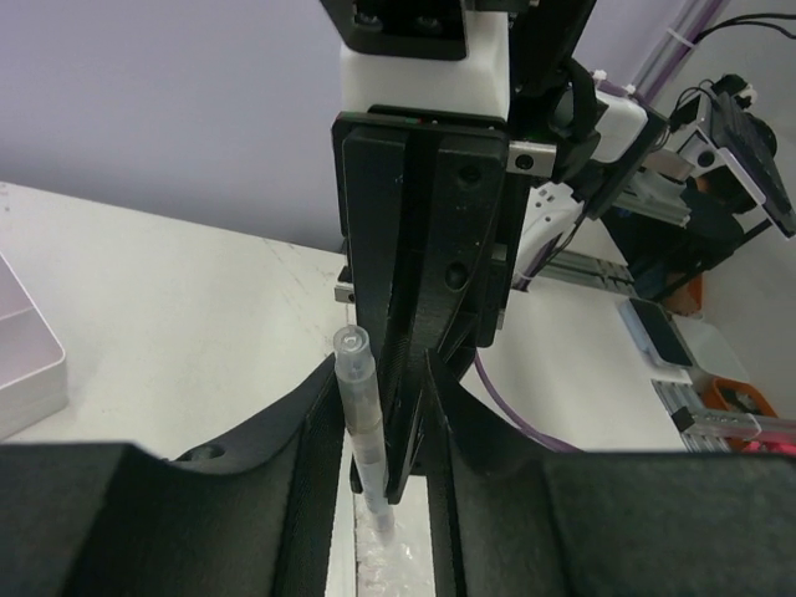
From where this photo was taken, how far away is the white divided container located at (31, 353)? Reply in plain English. Estimated at 0.416 metres.
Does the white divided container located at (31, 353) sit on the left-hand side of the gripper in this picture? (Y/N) Y
